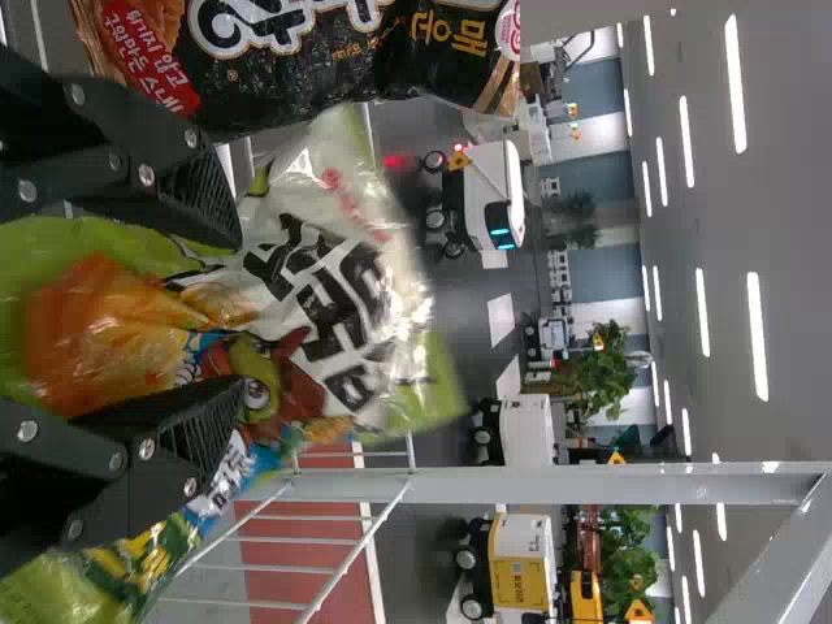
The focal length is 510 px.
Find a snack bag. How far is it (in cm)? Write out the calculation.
Pixel: (241, 65)
Opposite edges: (94, 69), (518, 69)
Size in pixels = 518 - 94 = 424 px
Real size ≈ 18.7 cm
Depth = focal length · real size / size in pixels = 510 · 18.7 / 424 = 22.5 cm
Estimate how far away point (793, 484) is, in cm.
23.1
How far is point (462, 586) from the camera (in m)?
3.829
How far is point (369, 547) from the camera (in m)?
2.633
